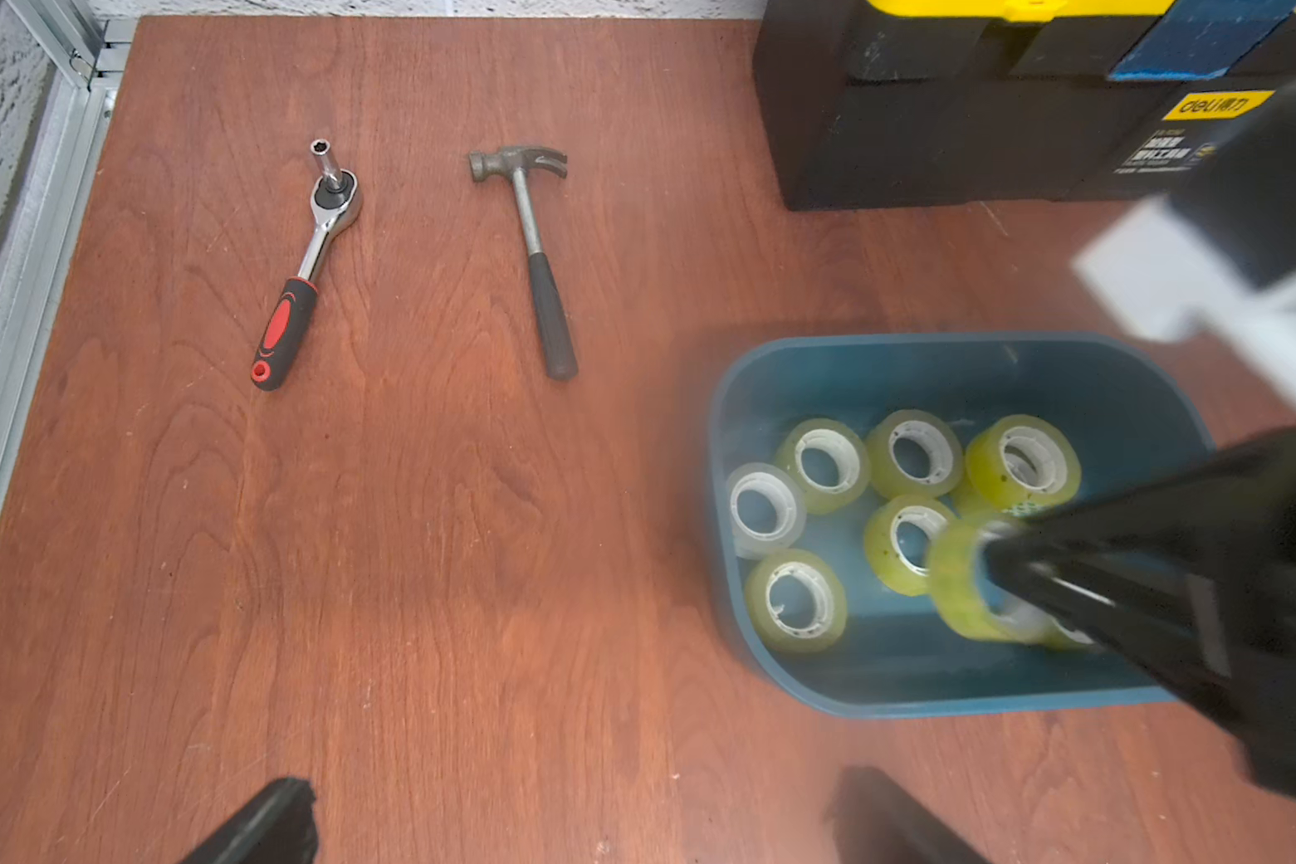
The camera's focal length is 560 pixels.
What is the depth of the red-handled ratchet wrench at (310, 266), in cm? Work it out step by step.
True size ~ 14.3 cm
Opposite edges: (278, 386), (338, 164)
Size in pixels = sqrt((338 - 278)**2 + (386 - 164)**2) = 230 px
Depth = focal length * true size / size in pixels = 560 * 14.3 / 230 = 34.8 cm
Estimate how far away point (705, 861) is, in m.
0.263
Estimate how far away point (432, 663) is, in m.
0.287
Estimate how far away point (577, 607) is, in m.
0.299
